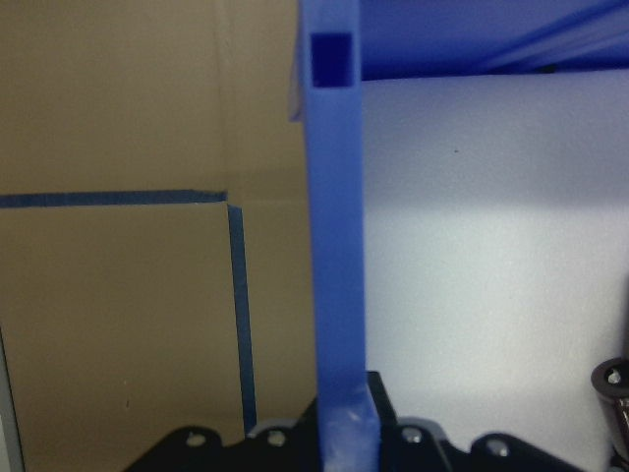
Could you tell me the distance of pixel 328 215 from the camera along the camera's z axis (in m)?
0.081

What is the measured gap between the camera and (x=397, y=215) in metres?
0.229

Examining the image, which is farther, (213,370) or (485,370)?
(213,370)

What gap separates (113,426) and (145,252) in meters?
0.145

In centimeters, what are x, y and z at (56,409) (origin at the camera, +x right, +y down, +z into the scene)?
(-20.7, 13.8, 35.8)

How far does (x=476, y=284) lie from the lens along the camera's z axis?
0.777 feet

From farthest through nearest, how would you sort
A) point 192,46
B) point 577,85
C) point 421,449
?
point 192,46
point 577,85
point 421,449

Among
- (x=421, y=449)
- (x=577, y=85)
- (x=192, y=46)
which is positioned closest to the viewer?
(x=421, y=449)

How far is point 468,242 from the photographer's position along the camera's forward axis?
23.2cm

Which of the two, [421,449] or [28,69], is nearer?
[421,449]

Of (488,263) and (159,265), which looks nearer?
(488,263)

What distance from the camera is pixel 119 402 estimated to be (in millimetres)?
354

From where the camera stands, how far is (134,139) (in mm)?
320

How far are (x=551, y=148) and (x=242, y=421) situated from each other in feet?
0.938

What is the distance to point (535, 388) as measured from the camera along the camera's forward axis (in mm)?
250

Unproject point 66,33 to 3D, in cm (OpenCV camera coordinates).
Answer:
(-17.3, -13.8, 31.0)

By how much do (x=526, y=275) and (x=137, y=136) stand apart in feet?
0.872

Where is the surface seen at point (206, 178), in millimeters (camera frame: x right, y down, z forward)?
(-79, -40, 322)

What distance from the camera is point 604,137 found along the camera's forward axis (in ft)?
0.724

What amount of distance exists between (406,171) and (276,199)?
12.2 cm

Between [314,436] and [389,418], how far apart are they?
23 mm

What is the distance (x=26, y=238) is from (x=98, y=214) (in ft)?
0.196

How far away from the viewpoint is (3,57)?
0.314m
